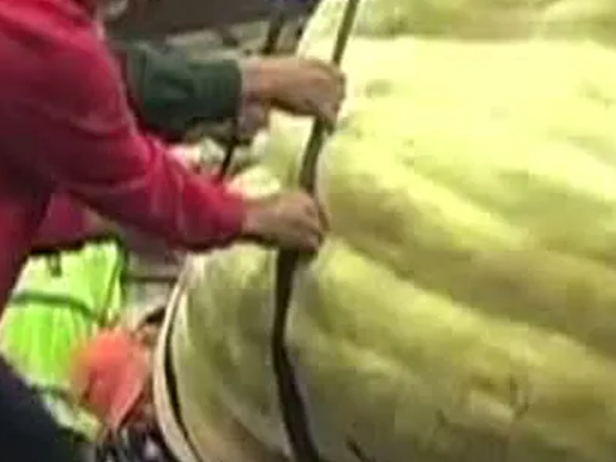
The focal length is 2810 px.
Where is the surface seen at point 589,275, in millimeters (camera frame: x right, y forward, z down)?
(289, 2873, 46)

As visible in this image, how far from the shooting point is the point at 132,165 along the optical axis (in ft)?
10.5

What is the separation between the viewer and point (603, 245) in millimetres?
2867

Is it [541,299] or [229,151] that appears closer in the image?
[541,299]

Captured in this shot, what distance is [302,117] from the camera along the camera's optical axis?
125 inches

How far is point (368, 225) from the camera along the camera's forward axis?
3.01 m

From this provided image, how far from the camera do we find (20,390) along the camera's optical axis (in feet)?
13.0

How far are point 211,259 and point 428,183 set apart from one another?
417 millimetres

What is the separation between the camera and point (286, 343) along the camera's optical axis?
3.07 meters

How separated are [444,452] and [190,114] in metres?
0.75

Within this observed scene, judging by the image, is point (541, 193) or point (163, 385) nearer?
point (541, 193)

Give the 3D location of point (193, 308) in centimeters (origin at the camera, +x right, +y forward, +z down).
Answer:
(-13, 330, 9)

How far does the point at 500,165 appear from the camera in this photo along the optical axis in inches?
115

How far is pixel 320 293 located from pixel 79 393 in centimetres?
354

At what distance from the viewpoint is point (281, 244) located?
9.97ft

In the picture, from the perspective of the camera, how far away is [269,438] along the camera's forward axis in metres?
3.22

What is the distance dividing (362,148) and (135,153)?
30 centimetres

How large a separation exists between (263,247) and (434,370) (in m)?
0.28

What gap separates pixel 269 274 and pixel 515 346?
332mm

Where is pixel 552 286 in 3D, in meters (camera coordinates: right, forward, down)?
(0.25, 2.88, 0.06)
